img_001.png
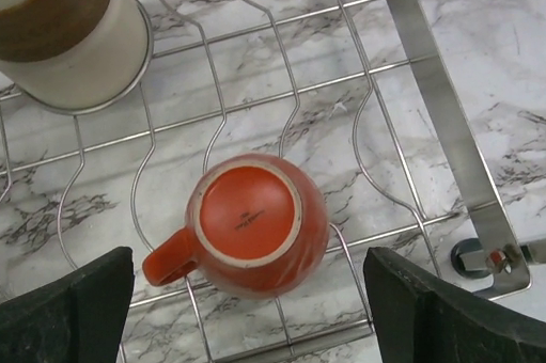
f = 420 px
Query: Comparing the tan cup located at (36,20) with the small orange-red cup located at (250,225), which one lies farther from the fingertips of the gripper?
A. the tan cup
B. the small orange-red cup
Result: A.
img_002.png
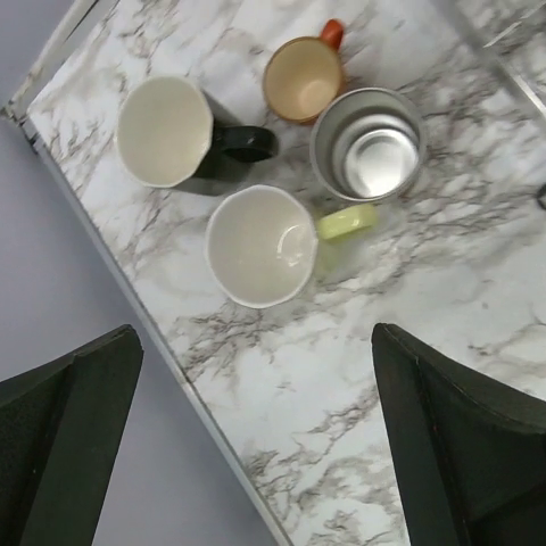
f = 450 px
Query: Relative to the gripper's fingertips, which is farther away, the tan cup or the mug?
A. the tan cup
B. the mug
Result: A.
